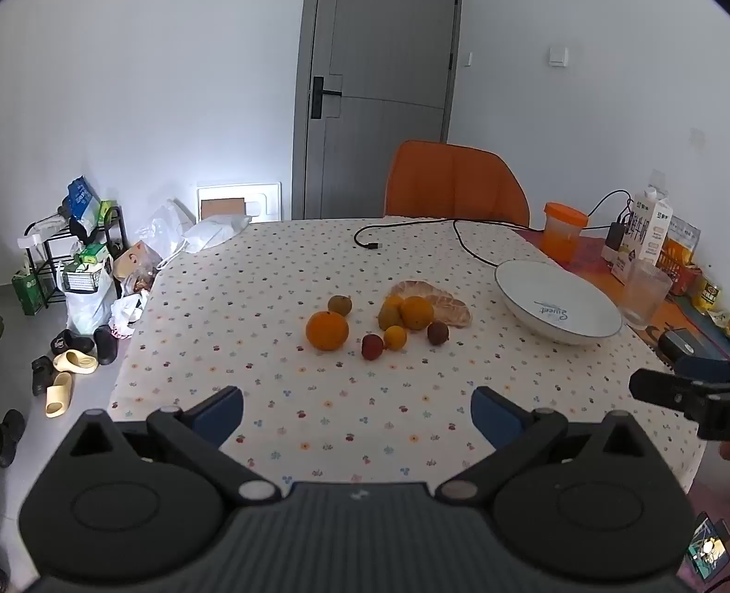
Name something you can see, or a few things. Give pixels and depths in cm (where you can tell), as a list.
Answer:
- black cable (410, 224)
- orange chair (456, 180): 97.4 cm
- empty white plate (558, 301): 47.6 cm

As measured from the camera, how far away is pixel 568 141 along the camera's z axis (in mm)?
1031

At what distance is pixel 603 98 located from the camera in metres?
0.817

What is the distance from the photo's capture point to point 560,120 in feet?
3.406

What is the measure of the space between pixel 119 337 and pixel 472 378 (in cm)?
162.2

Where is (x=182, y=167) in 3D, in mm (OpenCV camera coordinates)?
(-959, -693, 1557)

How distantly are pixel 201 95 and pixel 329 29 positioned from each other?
2.392 feet

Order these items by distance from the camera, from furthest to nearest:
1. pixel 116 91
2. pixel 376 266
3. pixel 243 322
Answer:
pixel 116 91
pixel 376 266
pixel 243 322

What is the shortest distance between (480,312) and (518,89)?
1323 millimetres

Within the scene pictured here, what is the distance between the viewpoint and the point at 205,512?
0.047m

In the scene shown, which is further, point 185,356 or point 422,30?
point 422,30

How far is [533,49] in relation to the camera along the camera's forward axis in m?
1.052

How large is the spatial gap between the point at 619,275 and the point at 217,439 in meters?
0.804

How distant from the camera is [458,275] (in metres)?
0.526

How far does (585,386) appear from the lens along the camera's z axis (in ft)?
1.072

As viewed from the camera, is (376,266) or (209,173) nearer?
(376,266)

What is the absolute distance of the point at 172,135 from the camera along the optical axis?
4.757 feet

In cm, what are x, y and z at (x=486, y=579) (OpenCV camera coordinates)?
(1.8, 4.1, 3.5)
